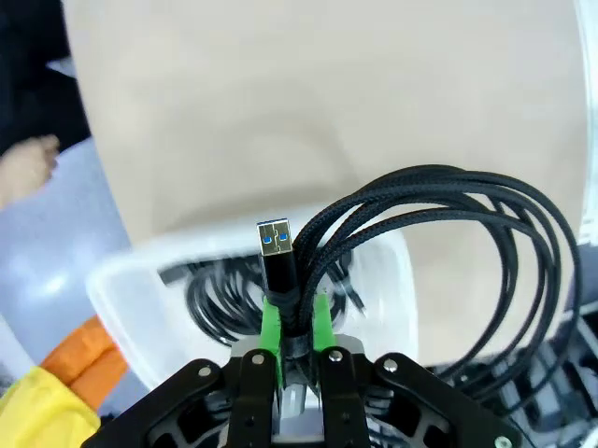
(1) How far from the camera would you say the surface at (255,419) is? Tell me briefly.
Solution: The camera is separated from the surface at (255,419) by 3.1 in.
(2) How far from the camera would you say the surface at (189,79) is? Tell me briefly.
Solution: The camera is separated from the surface at (189,79) by 12.6 in.
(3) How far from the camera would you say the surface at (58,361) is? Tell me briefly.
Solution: The camera is separated from the surface at (58,361) by 40.2 in.
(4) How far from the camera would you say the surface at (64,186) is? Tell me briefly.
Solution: The camera is separated from the surface at (64,186) by 55.7 in.
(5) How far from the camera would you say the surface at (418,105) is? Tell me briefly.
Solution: The camera is separated from the surface at (418,105) by 12.1 in.
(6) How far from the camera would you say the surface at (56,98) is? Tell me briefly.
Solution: The camera is separated from the surface at (56,98) by 19.0 in.
